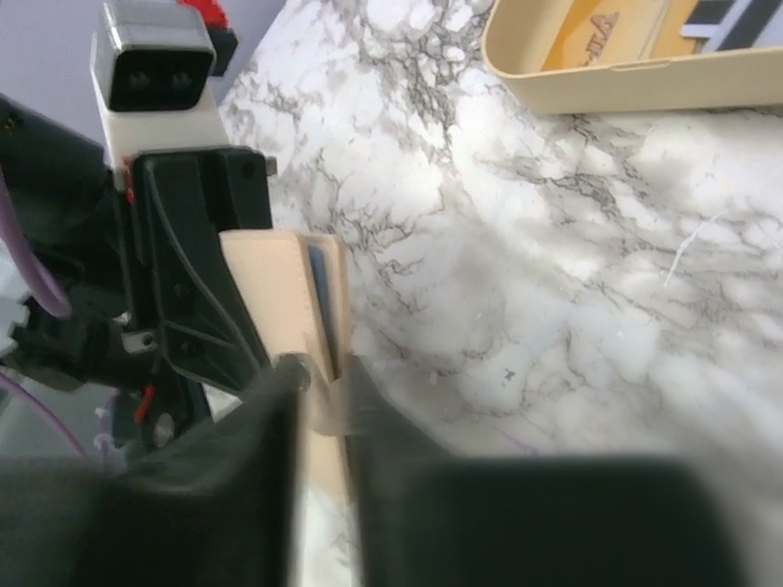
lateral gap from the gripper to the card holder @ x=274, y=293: 2.0 cm to the left
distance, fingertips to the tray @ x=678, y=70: 19.5 cm
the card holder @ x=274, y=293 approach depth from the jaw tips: 4.7 cm
